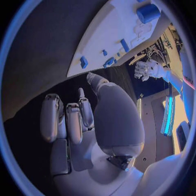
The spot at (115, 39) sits 11.9 centimetres from the camera.
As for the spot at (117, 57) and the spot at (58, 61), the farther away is the spot at (117, 57).
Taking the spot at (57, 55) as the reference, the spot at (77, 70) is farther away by 10.6 centimetres.
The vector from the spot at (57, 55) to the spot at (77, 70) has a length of 10.8 centimetres.
